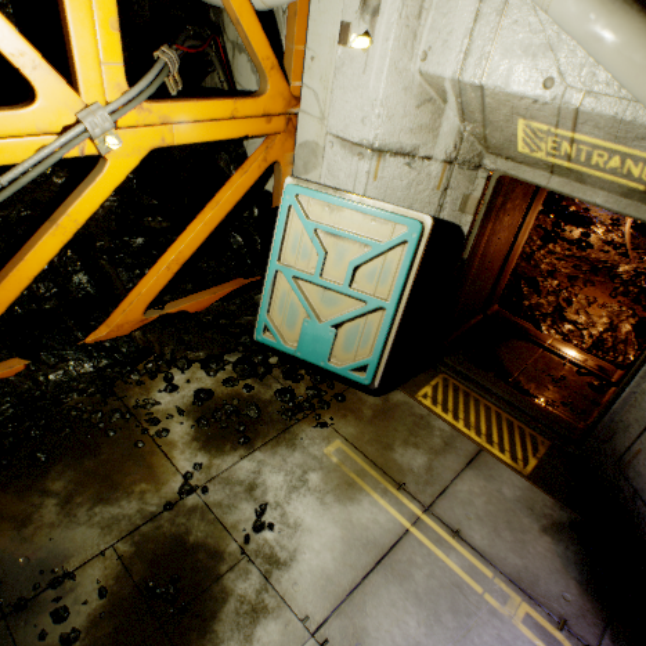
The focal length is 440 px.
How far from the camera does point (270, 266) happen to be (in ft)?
16.3

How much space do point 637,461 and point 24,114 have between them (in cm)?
601

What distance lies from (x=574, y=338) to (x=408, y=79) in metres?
4.51

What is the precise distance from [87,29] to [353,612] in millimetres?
4954

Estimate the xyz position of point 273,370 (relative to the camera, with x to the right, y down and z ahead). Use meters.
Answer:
(-0.60, 0.57, 5.27)

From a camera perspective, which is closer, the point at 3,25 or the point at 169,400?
the point at 3,25

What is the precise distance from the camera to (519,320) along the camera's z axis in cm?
667

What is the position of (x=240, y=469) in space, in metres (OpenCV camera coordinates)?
(-0.79, 1.38, 4.13)

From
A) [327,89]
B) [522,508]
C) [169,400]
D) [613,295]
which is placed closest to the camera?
[522,508]

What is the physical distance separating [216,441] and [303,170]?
139 inches

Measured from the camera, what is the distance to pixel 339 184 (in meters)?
4.85

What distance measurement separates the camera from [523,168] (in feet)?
13.6

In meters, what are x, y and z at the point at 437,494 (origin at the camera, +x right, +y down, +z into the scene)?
(1.08, 1.63, 4.22)

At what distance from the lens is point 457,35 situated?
3627 millimetres

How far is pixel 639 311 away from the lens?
7.31 metres

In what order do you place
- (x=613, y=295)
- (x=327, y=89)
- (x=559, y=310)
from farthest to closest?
(x=613, y=295)
(x=559, y=310)
(x=327, y=89)

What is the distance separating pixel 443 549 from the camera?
149 inches

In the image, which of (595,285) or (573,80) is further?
(595,285)

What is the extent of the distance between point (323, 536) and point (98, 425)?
240cm

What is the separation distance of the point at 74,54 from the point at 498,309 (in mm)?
6054

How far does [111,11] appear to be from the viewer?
139 inches

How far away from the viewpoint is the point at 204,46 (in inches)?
192

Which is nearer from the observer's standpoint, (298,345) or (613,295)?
(298,345)
